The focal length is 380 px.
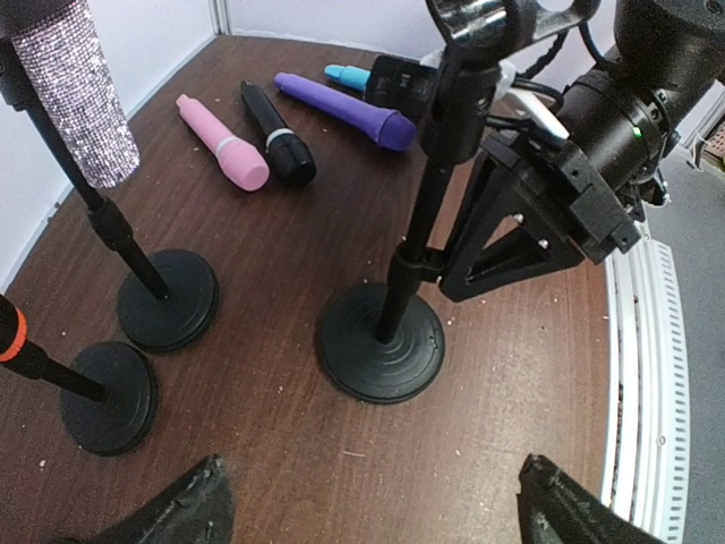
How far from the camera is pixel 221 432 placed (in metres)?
0.292

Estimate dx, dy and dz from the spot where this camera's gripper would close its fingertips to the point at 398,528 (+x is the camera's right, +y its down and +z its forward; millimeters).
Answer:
(20, 146, 173)

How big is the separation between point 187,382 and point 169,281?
0.323 ft

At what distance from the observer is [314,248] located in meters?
0.384

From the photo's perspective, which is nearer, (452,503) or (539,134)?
(539,134)

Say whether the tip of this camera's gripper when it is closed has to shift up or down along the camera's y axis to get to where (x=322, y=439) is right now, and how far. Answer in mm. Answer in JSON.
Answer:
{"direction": "down", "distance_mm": 76}

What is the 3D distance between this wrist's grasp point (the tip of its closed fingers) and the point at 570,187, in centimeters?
13.7

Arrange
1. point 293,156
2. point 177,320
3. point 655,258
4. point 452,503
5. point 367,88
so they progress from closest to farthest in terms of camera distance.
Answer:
point 367,88 < point 452,503 < point 177,320 < point 293,156 < point 655,258

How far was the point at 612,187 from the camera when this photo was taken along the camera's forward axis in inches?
6.35

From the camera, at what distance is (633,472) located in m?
0.292

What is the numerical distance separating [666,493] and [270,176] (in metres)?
0.573

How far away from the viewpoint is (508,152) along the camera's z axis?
175mm

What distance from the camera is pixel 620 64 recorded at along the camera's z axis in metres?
0.142

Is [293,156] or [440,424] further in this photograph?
[293,156]

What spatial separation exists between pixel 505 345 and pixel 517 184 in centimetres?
22.4

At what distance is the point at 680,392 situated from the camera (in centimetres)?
33.3

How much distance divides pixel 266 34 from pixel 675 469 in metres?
0.983

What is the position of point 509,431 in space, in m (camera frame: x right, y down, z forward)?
(0.123, 0.132, 0.311)

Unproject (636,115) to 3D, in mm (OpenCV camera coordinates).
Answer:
(126, -81, 141)

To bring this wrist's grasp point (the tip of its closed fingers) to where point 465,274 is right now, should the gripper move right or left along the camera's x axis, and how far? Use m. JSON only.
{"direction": "right", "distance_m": 0.049}

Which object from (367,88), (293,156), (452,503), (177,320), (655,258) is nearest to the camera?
(367,88)

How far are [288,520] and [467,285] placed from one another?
0.759ft

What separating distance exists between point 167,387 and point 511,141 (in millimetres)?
331

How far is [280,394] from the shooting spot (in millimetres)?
313

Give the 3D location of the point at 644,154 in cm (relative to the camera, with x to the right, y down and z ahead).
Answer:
(13.6, -6.5, 15.1)

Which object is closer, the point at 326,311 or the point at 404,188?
the point at 326,311

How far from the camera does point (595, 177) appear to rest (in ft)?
0.447
